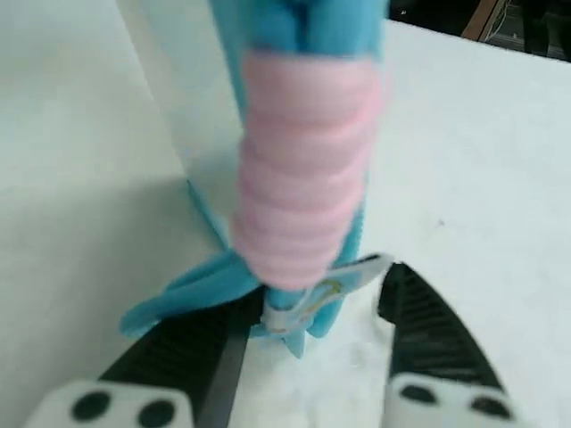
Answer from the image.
- How far does point (x=30, y=190) lie from the point of view of this shot?
[A] 5.1 in
[B] 8.9 in
- [B]
- Depth order question: does point (x=476, y=77) come after point (x=527, y=209) going away from the camera?
[A] No
[B] Yes
- [B]
- which is nearer, point (x=147, y=293) or point (x=471, y=133)
[A] point (x=147, y=293)
[B] point (x=471, y=133)
- [A]
- Checking: how far is point (x=63, y=402) from my camera right now?
[A] 2.8 in
[B] 1.5 in
- [A]
- Tell me the distance from the camera to point (x=547, y=95).
[A] 7.3 in
[B] 11.7 in
- [B]
